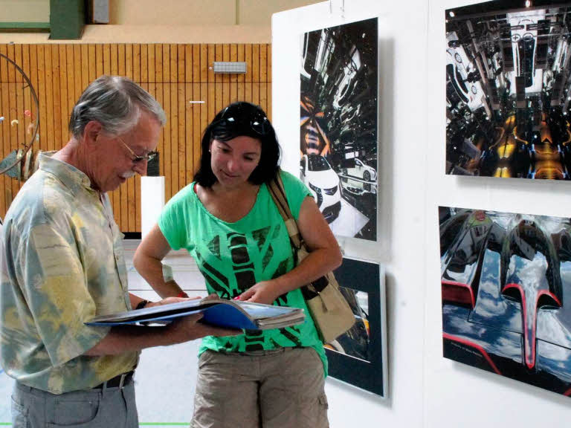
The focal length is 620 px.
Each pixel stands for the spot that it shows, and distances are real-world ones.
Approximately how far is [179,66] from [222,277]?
32.4 ft

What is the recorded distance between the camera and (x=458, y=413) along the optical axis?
2.43 m

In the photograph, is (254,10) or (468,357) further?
(254,10)

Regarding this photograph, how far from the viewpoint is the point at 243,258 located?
6.39ft

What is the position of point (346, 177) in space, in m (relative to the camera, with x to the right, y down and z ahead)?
(0.28, -0.17, 2.82)

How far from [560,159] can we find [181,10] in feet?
34.2

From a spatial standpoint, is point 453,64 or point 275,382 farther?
point 453,64

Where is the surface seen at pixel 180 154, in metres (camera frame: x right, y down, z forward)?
(-1.93, -1.10, 11.47)

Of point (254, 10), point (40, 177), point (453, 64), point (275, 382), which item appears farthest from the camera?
point (254, 10)

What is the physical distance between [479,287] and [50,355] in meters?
1.59

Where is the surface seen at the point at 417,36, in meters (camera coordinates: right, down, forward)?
(0.53, -0.71, 2.47)

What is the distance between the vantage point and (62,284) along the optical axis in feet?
3.94

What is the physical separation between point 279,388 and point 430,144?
114cm

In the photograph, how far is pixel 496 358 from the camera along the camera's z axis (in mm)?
2259

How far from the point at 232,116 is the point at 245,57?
942 centimetres

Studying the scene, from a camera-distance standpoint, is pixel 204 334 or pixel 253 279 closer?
pixel 204 334

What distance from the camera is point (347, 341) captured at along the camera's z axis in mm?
2884

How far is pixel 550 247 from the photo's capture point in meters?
2.05

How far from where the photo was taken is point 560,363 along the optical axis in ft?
6.71

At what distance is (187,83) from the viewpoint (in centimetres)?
1134

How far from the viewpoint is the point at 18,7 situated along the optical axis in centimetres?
1171

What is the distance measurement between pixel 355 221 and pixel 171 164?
357 inches

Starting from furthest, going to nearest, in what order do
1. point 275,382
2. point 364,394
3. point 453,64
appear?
point 364,394 > point 453,64 > point 275,382
